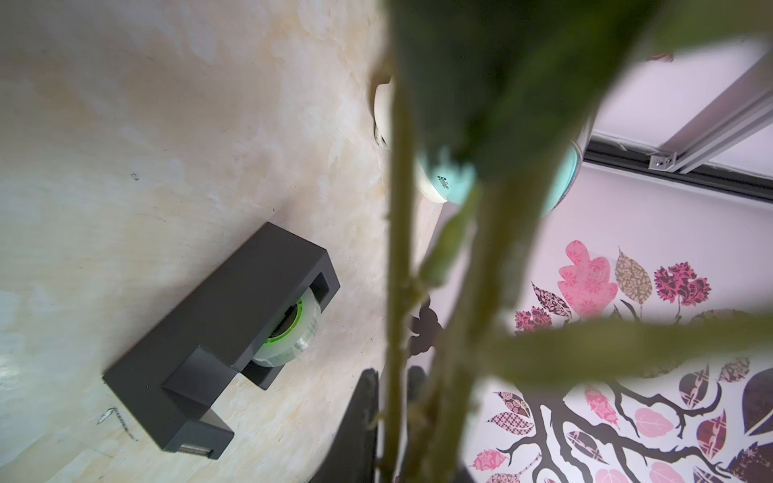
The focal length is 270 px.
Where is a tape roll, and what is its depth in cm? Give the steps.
Location: (294, 334)
Opposite edges: (280, 323), (308, 344)
Apparent size = sqrt((308 - 280)**2 + (344 - 323)**2) = 35 px
Actual size ~ 2.1 cm
Distance = focal length * actual size / apparent size = 270 * 2.1 / 35 = 16.2 cm
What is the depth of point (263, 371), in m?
0.163
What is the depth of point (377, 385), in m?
0.085
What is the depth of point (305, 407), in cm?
34.3
